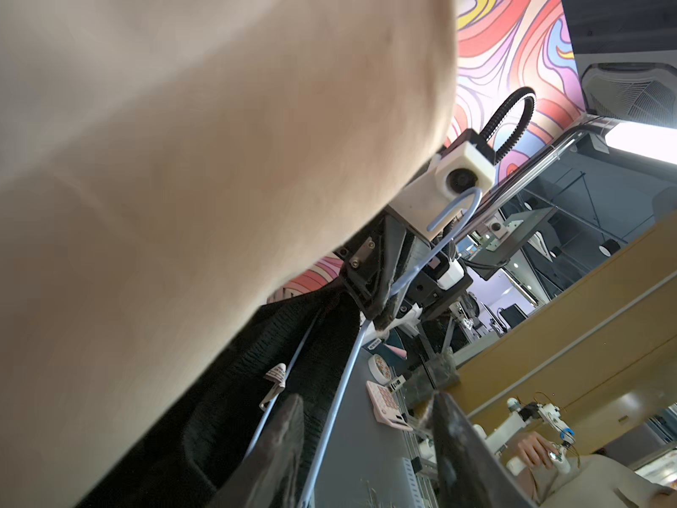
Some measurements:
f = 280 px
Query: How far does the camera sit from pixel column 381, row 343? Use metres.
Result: It's 0.973 m away.
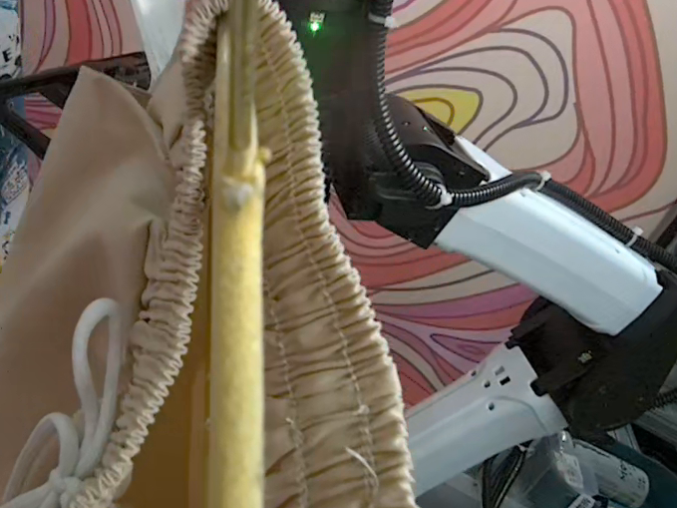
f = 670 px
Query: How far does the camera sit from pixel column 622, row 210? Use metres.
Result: It's 0.799 m away.
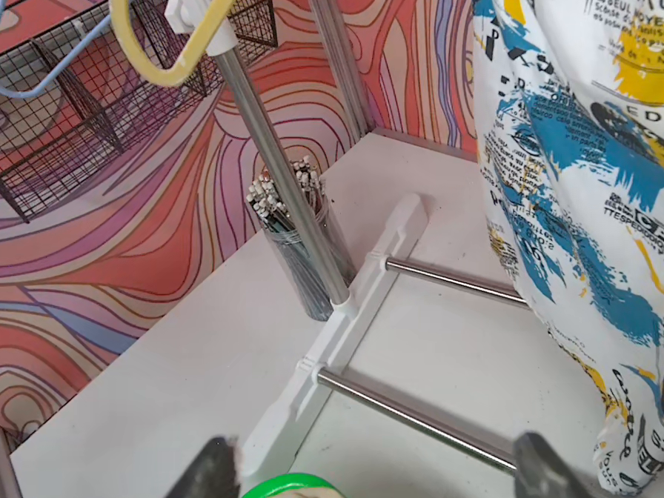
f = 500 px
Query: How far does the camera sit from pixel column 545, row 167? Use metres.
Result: It's 0.321 m away.
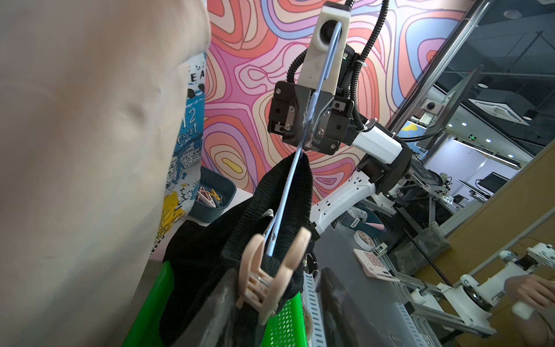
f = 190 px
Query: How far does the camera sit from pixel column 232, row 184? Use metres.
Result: It's 0.649 m away.
